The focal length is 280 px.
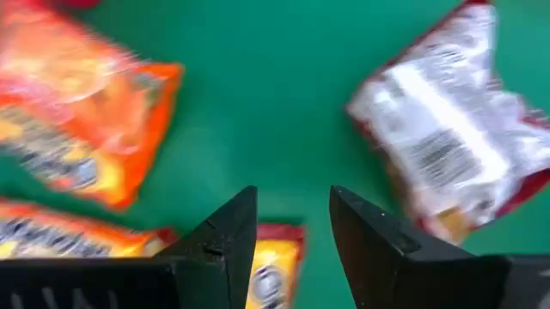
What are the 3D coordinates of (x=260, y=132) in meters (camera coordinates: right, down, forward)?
(-0.009, -0.014, 0.200)

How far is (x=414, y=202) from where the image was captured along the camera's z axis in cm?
14.8

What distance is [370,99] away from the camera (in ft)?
0.49

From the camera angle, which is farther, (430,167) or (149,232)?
(149,232)

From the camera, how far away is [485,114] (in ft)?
0.45

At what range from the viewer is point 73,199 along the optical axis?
218 millimetres

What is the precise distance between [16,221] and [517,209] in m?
0.34

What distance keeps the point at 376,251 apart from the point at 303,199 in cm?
13.3

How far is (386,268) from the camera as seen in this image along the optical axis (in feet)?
0.21

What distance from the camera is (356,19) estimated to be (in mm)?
188

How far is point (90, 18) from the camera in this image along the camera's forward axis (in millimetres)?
206

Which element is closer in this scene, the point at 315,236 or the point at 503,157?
the point at 503,157

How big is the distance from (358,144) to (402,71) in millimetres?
59

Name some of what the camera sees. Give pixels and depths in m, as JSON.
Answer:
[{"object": "red packet", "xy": [447, 136], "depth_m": 0.139}]

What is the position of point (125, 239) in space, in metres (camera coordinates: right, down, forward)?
(-0.104, 0.061, 0.196)

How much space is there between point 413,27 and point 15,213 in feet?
1.01

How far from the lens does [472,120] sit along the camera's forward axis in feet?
0.45

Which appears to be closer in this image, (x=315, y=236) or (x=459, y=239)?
(x=459, y=239)
